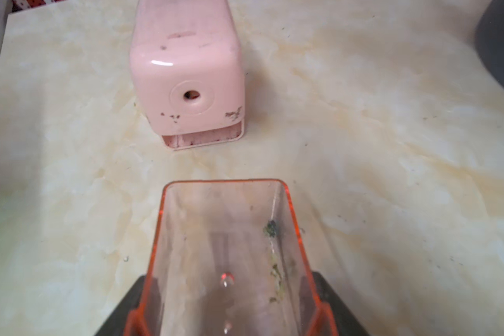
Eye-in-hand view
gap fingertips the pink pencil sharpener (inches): 4
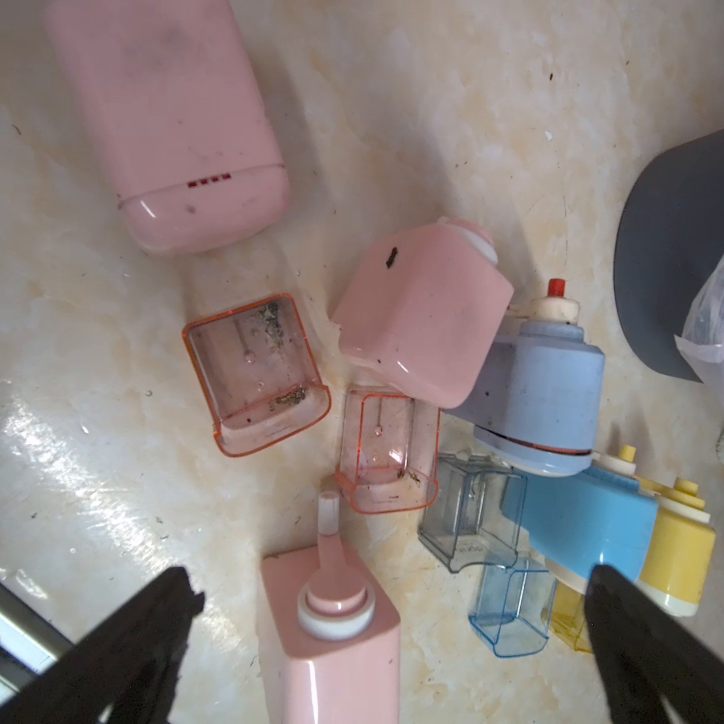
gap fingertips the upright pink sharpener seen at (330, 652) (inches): 4
